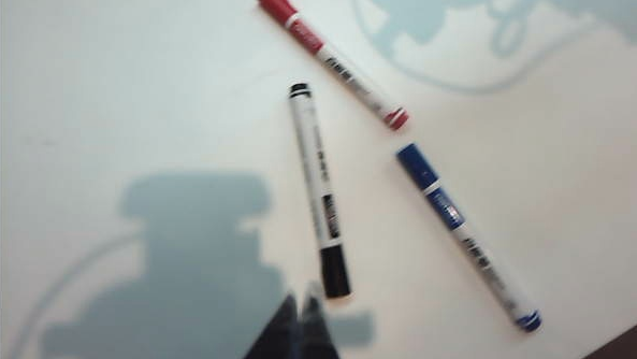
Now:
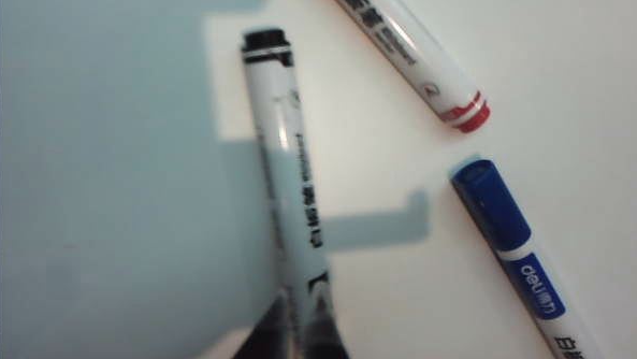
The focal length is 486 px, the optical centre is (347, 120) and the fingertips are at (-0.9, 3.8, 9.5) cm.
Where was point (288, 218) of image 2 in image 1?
[311, 166]
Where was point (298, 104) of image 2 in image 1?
[314, 114]
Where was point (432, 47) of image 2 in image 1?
[375, 86]
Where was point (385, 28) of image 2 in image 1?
[353, 79]
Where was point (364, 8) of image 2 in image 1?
[343, 71]
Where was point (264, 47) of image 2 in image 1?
[299, 89]
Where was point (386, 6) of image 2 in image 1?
[352, 70]
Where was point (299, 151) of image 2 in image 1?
[315, 134]
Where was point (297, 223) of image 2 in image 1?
[316, 168]
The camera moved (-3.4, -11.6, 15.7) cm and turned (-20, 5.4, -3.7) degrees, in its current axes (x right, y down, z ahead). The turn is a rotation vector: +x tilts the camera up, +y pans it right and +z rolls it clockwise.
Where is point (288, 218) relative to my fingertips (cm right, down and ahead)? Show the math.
Match in image 1: (311, 166)
Lens distortion: small
Without the rotation = (311, 166) rotated by (20, -5.4, 3.7) degrees = (265, -11)
Disparity in y = -11 - 218 = -229 px
Pixels from centre = -11 - 120 = -131 px
Depth = (focal length · move down - pixels from centre · move ahead) / disparity = (486 · (-11.6) - (-131) · 15.7) / (-229) = (-5637.6 - (-2056.7)) / (-229) = -3580.9 / (-229) = 15.6 cm
Right of the camera = (x - centre x) · depth / focal length = (288 - 347) · 15.6 / 486 = -1.9 cm
Down from the camera = (y - centre y) · depth / focal length = (218 - 120) · 15.6 / 486 = 3.1 cm
From the fingertips = (right, down, depth) - fingertips = (-1.9, 3.1, 15.6) - (-0.9, 3.8, 9.5) = (-1.0, -0.7, 6.1) cm
Between the fingers? no
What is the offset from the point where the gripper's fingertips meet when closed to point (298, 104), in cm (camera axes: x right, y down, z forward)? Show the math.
Match in image 1: (314, 114)
Lens distortion: small
Without the rotation = (314, 114) rotated by (20, -5.4, 3.7) degrees = (269, -69)
Disparity in y = -69 - 104 = -173 px
Pixels from centre = -69 - 120 = -189 px
Depth = (focal length · move down - pixels from centre · move ahead) / disparity = (486 · (-11.6) - (-189) · 15.7) / (-173) = (-5637.6 - (-2967.3)) / (-173) = -2670.3 / (-173) = 15.4 cm
Right of the camera = (x - centre x) · depth / focal length = (298 - 347) · 15.4 / 486 = -1.6 cm
Down from the camera = (y - centre y) · depth / focal length = (104 - 120) · 15.4 / 486 = -0.5 cm
From the fingertips = (right, down, depth) - fingertips = (-1.6, -0.5, 15.4) - (-0.9, 3.8, 9.5) = (-0.7, -4.3, 5.9) cm
Between the fingers? no
